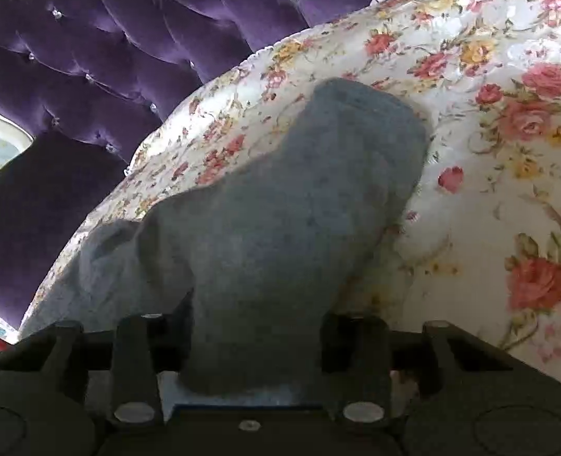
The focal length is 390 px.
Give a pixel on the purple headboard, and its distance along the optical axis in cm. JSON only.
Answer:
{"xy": [101, 40], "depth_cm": 48.5}

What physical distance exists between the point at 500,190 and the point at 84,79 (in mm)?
600

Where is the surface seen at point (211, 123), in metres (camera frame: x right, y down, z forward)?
(-0.072, -0.109, 0.391)

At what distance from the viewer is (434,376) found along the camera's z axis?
73 millimetres

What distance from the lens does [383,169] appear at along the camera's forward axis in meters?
0.153

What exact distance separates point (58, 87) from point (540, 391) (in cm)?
67.3

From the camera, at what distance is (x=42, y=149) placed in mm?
550

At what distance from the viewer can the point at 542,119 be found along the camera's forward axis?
129 millimetres

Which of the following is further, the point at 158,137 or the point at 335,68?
the point at 158,137

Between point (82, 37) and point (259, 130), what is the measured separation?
39.2 cm

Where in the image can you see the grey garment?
(299, 201)

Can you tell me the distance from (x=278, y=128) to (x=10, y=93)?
53.7 cm

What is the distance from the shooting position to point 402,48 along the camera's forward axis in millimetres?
230

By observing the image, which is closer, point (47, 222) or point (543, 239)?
point (543, 239)

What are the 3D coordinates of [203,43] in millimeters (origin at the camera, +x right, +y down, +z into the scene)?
(-100, -244, 466)

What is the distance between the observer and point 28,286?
503 millimetres

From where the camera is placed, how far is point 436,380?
71mm

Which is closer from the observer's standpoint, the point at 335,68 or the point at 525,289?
the point at 525,289

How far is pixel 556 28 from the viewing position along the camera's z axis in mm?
143
